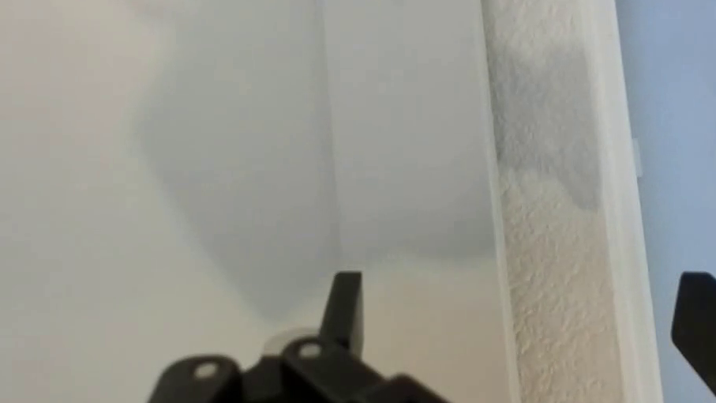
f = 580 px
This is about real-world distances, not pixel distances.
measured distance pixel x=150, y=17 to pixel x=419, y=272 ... 5.8 in
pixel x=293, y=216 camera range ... 8.6 in
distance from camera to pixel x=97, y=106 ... 9.6 in
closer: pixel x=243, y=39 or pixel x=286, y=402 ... pixel x=286, y=402
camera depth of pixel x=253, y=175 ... 8.8 in
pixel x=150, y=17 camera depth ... 9.4 in
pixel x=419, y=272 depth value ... 7.8 in
